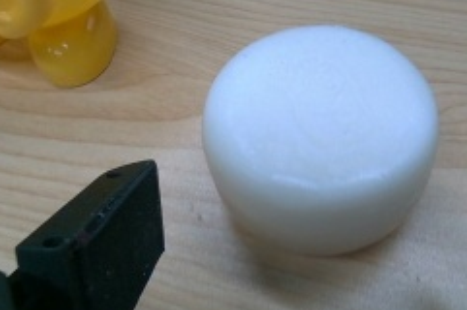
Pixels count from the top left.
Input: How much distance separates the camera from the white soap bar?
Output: Maybe 0.109 meters.
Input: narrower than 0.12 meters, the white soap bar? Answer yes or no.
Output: yes
